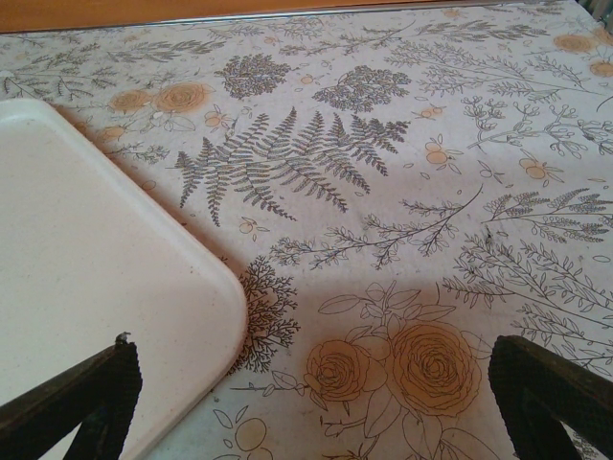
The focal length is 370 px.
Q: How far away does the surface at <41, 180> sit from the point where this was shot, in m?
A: 0.232 metres
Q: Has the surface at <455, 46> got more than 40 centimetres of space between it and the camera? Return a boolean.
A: false
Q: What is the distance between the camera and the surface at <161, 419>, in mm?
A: 149 millimetres
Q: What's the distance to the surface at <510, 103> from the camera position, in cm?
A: 26.0 centimetres
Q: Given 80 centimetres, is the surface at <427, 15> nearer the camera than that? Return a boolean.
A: true
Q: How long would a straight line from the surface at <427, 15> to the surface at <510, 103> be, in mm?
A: 138 millimetres
